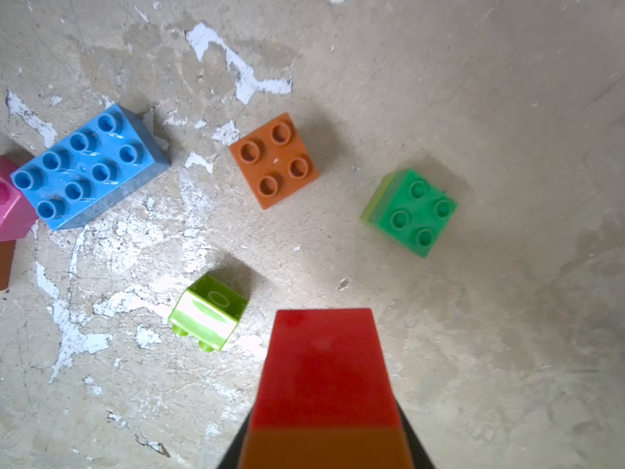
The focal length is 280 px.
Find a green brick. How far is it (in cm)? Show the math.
Pixel: (208, 310)
Endpoints: (181, 297), (233, 329)
Apparent span = √((233 - 181)² + (329 - 297)²) = 61 px
Actual span ≈ 3.1 cm
Depth = focal length · actual span / apparent span = 280 · 3.1 / 61 = 14.2 cm
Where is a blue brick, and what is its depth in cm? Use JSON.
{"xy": [108, 158], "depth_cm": 14.0}
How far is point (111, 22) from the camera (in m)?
0.148
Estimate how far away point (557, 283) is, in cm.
19.6
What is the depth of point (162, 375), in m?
0.178
